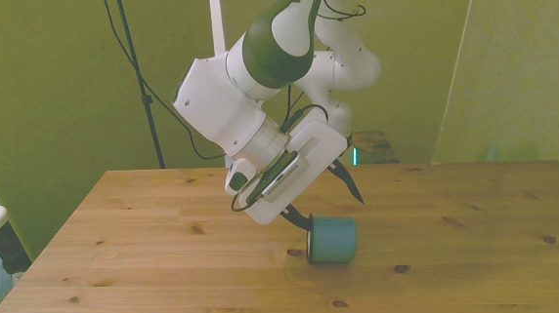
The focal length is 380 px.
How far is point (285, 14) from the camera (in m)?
0.507
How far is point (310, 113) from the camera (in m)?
0.578
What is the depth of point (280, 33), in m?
0.491
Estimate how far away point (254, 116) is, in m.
0.557
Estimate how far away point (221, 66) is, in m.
0.567
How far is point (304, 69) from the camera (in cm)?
52.2
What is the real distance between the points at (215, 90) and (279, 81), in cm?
8.8
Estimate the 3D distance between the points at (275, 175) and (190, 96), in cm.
17.7
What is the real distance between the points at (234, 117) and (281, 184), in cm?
13.6
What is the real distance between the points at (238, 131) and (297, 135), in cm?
9.0
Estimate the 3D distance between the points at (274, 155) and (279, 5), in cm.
20.3
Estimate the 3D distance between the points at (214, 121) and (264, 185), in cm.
13.6
